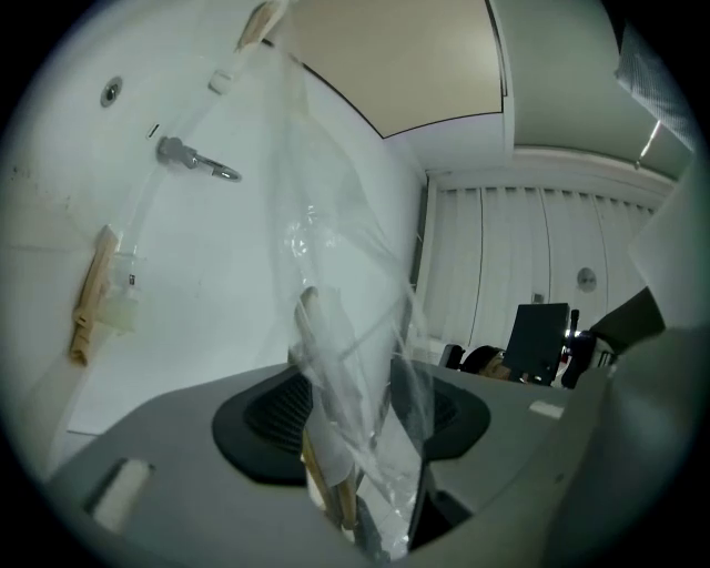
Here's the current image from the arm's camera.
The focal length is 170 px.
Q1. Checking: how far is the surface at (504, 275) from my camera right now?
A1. 1.285 metres

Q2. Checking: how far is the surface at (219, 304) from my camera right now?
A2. 0.450 metres

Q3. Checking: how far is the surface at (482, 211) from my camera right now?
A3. 1.484 metres

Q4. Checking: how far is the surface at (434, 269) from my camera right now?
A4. 1.689 metres

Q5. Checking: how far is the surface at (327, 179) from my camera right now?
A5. 0.740 metres

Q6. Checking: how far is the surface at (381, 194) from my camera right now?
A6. 1.110 metres

